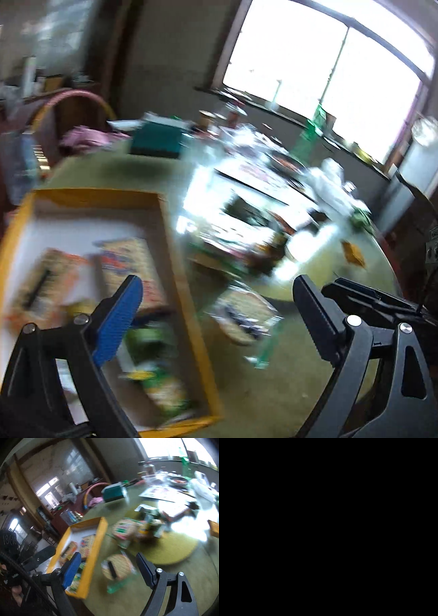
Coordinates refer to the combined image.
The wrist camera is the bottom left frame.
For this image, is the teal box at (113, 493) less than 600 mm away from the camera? Yes.
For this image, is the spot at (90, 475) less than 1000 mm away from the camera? No.
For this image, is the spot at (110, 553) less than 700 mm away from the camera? Yes.
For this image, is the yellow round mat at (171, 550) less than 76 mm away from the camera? No.
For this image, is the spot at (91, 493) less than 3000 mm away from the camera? Yes.
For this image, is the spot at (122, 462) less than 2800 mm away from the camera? Yes.
